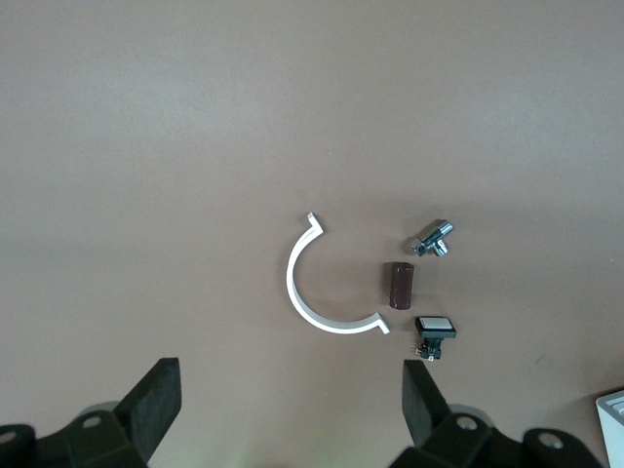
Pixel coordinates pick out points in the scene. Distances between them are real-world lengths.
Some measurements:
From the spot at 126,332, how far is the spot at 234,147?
12.5 in.
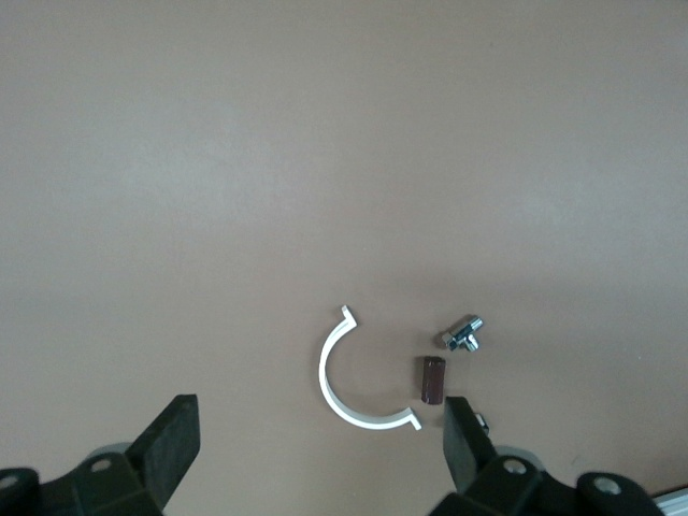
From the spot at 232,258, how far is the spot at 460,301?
12.7 in.
